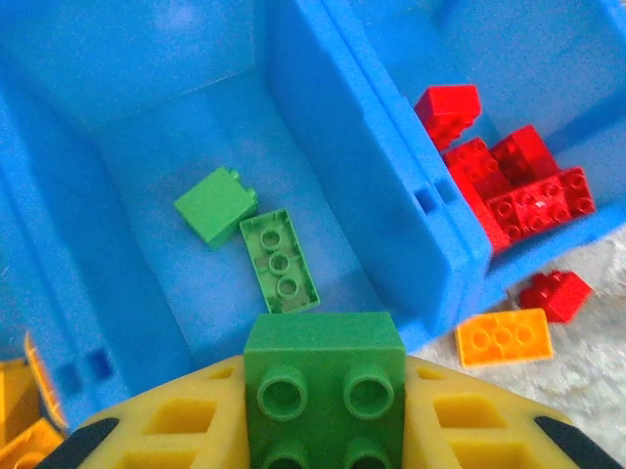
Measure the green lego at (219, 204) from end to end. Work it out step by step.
Actual size ≈ 3.9 cm
Edges: (193, 228), (241, 185)
Apparent size = √((241 − 193)² + (228 − 185)²) = 64 px
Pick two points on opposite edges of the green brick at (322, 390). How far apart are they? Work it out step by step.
Actual size ≈ 3.2 cm
Edges: (245, 390), (404, 390)
Apparent size = 404 − 245 = 159 px
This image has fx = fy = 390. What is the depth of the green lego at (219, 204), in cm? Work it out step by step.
Distance = focal length × actual size ÷ apparent size = 390 × 3.9 ÷ 64 = 23.8 cm
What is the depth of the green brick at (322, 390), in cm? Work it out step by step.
Distance = focal length × actual size ÷ apparent size = 390 × 3.2 ÷ 159 = 7.8 cm
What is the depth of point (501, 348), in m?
0.251
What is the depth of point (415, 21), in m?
0.313
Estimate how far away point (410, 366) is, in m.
0.083
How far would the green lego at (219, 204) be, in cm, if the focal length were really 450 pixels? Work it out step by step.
Distance = focal length × actual size ÷ apparent size = 450 × 3.9 ÷ 64 = 27.4 cm
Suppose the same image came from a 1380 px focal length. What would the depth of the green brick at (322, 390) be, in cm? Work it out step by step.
Distance = focal length × actual size ÷ apparent size = 1380 × 3.2 ÷ 159 = 27.8 cm
